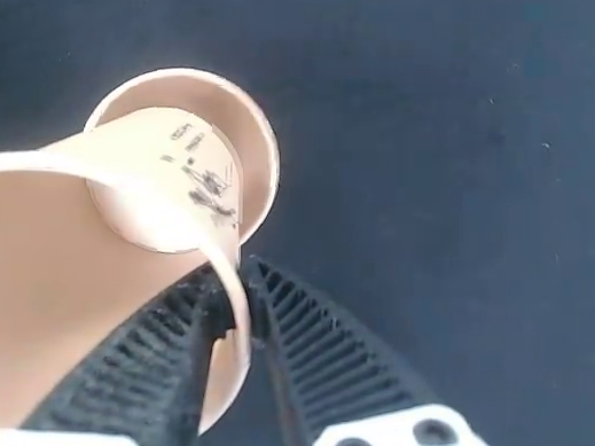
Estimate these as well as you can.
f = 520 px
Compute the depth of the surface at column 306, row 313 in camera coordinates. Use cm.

Around 11.0 cm

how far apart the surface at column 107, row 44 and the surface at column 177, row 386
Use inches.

Around 9.2 in

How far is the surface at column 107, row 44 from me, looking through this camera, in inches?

Around 10.7 in

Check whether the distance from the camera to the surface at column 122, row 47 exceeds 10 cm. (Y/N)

Y

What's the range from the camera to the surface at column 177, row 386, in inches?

Around 3.6 in

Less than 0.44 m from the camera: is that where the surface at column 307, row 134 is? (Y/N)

Y

